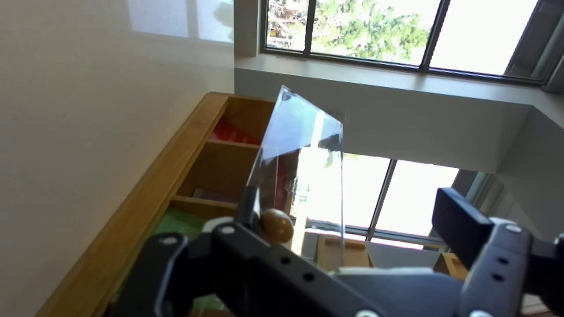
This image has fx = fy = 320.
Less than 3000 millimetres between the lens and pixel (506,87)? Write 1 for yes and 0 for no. 1
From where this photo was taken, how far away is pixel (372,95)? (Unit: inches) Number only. 83.8
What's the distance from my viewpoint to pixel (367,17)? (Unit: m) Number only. 2.224
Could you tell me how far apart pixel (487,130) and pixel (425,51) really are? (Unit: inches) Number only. 26.9
